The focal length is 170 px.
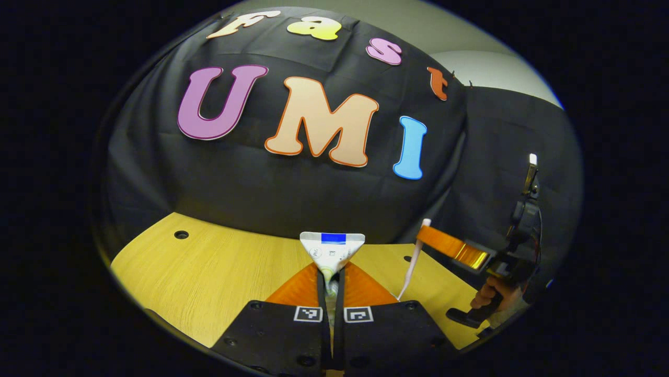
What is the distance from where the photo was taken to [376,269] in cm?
51.1

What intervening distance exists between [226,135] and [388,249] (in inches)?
31.98

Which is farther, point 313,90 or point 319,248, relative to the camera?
point 313,90

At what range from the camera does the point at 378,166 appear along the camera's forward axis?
60.7cm

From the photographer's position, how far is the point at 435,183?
2.405 feet

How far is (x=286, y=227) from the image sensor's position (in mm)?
580

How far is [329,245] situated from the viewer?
0.403 ft

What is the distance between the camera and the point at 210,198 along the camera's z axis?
46.4 centimetres

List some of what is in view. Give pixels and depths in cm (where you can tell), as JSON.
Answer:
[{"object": "yellow tabletop", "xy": [219, 267], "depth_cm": 32.2}, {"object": "toothbrush", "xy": [410, 270]}, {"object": "toothpaste tube", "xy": [332, 246], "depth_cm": 12.2}]

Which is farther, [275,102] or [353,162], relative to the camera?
[353,162]

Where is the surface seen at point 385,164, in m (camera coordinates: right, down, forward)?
(0.197, -0.121, 0.614)

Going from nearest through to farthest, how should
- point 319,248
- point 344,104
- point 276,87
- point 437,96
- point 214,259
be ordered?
point 319,248 < point 214,259 < point 276,87 < point 344,104 < point 437,96

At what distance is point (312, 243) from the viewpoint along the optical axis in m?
0.12

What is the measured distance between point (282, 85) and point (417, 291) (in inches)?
33.70

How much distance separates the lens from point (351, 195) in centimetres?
60.7

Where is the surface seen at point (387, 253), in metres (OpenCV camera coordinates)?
(0.226, 0.297, 0.646)

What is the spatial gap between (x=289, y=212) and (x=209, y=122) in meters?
0.45

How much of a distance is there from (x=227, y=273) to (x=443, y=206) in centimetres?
101.0
